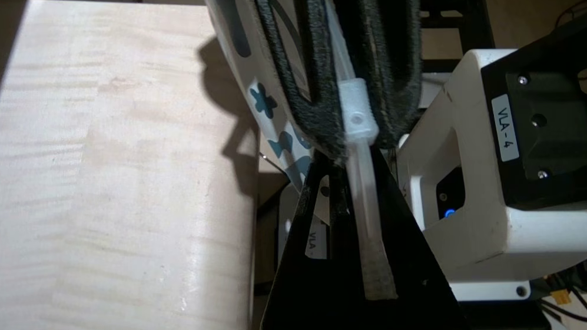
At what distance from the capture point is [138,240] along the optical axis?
0.286 m

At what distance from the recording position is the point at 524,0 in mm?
1320

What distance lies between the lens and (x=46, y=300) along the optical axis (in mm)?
271

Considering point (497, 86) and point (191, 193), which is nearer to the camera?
point (497, 86)

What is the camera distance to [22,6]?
34.8 centimetres

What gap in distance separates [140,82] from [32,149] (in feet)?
0.317

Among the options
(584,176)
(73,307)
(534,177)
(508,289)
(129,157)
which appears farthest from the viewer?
(508,289)

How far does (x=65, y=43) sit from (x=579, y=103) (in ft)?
1.274

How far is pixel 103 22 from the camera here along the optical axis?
1.131 ft

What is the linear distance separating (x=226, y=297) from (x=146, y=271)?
0.060 meters

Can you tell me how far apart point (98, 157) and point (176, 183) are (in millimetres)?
65

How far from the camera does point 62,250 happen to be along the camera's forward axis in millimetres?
282

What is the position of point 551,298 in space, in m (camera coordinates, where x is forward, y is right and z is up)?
(0.455, 0.317, -0.164)

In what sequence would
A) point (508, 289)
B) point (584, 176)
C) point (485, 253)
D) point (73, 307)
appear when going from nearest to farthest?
1. point (584, 176)
2. point (485, 253)
3. point (73, 307)
4. point (508, 289)

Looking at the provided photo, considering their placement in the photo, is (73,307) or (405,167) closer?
(73,307)

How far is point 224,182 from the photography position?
30.2 centimetres

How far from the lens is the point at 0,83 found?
32.4cm

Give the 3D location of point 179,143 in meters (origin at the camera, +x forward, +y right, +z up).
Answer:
(0.310, -0.090, 0.018)

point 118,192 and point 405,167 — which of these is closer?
point 118,192

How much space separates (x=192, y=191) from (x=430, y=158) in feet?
0.699

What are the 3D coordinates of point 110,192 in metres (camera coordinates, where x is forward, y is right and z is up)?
(0.296, -0.138, -0.020)

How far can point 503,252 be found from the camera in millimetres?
214

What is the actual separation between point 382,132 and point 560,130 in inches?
7.30
